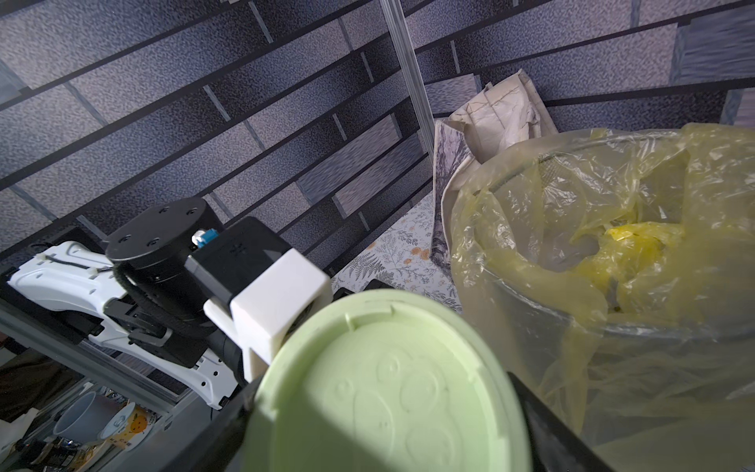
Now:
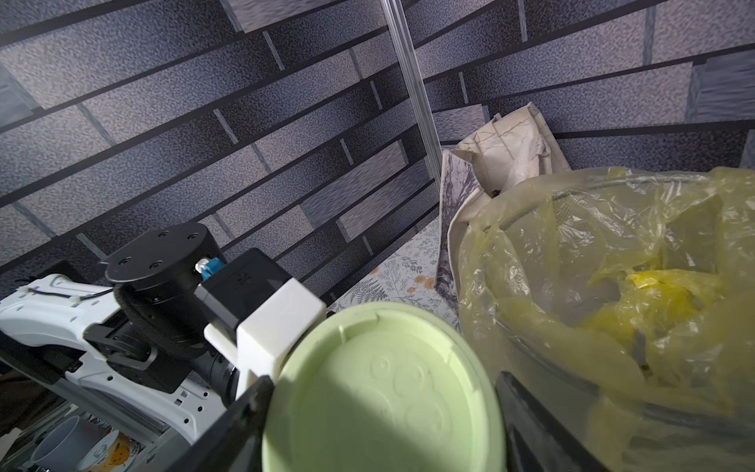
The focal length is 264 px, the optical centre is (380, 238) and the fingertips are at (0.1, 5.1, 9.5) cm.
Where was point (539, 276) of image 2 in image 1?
[525, 234]
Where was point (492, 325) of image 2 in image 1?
[480, 272]
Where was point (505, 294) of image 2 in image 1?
[492, 247]
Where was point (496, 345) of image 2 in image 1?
[483, 290]
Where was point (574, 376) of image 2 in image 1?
[549, 307]
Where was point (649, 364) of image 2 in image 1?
[619, 303]
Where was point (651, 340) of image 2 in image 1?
[622, 283]
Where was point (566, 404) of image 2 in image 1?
[542, 331]
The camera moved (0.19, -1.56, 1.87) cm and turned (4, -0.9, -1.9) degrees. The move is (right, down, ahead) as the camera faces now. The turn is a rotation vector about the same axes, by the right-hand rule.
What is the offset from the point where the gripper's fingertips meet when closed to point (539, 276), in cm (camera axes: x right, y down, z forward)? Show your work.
In image 1: (525, 234)
Lens distortion: small, but non-square pixels can throw off triangulation
Depth ≈ 28.5 cm
Right of the camera ≈ 17.1 cm
Down from the camera ≈ 3.9 cm
Offset = (right, down, depth) − fingertips = (17.1, 3.9, 28.5) − (0.1, 5.1, 9.5) = (17.0, -1.2, 19.0) cm
Is that point where the fingertips would close? no
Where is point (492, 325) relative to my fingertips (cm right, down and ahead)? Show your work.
In image 1: (480, 272)
Lens distortion: small, but non-square pixels can throw off triangulation
Depth ≈ 19.7 cm
Right of the camera ≈ 8.3 cm
Down from the camera ≈ 6.1 cm
Offset = (right, down, depth) − fingertips = (8.3, 6.1, 19.7) − (0.1, 5.1, 9.5) = (8.2, 1.0, 10.2) cm
Is that point where the fingertips would close? no
